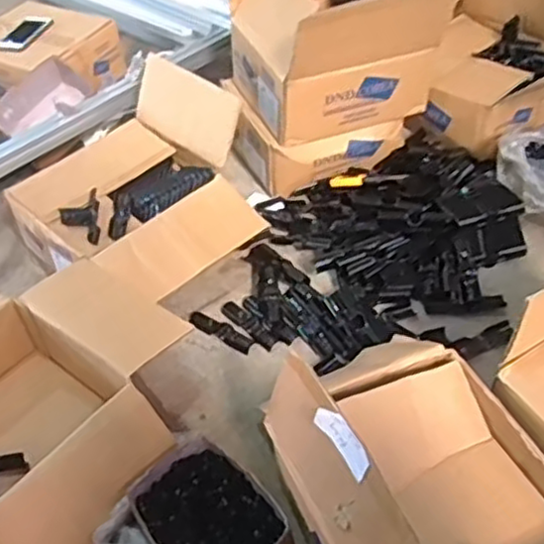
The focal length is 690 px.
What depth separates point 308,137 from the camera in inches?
52.20

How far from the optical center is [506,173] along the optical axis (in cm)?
130.3

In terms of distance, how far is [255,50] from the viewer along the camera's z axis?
1303mm

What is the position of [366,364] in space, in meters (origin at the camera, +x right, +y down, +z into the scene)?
(0.137, 0.136, 1.010)

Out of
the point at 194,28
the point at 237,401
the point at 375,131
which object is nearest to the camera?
the point at 237,401

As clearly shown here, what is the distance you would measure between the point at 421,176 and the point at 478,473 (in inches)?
23.75

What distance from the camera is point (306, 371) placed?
800mm

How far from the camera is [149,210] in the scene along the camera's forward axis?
4.122ft

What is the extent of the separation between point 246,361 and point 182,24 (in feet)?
3.195

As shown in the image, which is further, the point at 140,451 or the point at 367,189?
the point at 367,189

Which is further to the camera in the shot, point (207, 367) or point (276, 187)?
point (276, 187)

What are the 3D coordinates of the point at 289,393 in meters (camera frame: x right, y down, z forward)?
(0.021, 0.148, 0.830)

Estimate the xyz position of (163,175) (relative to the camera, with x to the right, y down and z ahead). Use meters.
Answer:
(-0.209, -0.181, 1.333)

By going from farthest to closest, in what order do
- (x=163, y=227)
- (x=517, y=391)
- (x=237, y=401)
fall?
(x=163, y=227) > (x=237, y=401) > (x=517, y=391)

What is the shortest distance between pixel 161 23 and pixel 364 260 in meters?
0.953

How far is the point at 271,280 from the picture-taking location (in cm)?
122.8

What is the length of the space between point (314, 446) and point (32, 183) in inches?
31.21

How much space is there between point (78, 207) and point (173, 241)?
0.179 metres

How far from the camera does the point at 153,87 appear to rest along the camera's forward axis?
4.475 ft

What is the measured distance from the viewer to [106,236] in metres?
1.186

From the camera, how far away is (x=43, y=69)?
149.7 centimetres

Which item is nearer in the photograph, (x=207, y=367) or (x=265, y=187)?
(x=207, y=367)

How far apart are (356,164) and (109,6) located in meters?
0.944
